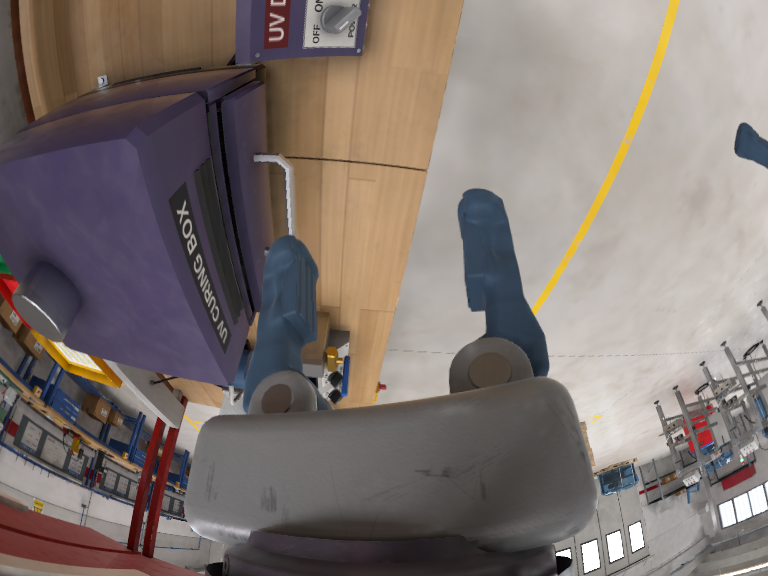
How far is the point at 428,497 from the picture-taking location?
0.124 feet

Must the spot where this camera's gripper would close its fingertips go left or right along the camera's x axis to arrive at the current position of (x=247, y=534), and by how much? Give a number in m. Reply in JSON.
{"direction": "left", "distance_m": 0.022}

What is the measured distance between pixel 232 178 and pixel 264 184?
7.9 centimetres

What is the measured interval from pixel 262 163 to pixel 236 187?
65mm

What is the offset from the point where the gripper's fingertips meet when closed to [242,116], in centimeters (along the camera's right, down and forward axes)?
(-13.3, -14.2, 13.6)

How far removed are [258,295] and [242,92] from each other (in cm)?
25.6

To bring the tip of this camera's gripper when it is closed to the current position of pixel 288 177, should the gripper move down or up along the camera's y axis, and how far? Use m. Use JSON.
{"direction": "up", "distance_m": 0.101}

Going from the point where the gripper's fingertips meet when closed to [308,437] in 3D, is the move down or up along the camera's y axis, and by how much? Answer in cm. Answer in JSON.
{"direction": "down", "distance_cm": 4.4}

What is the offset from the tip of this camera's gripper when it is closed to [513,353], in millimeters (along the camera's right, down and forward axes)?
(28, 34, -57)

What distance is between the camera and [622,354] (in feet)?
8.421

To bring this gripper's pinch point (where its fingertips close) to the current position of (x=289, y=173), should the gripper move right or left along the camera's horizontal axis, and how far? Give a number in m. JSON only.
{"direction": "left", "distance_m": 0.102}

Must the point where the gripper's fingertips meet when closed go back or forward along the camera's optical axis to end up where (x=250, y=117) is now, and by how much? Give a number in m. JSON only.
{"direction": "forward", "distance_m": 0.156}

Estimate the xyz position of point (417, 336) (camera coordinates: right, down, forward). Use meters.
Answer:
(0.234, 0.339, 2.253)

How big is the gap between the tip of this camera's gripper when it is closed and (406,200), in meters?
0.382

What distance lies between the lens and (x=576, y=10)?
0.788 m

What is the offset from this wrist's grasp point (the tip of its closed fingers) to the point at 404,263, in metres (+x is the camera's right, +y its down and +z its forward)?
(0.037, -0.024, 0.455)

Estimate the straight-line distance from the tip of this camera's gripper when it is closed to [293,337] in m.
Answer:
0.051

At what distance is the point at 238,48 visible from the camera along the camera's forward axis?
0.224m

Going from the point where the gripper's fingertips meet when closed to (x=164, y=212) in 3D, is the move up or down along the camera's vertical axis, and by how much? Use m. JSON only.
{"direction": "up", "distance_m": 0.034}

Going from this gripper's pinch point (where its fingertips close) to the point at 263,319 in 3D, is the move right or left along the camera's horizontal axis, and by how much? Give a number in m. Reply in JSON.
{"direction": "left", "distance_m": 0.037}
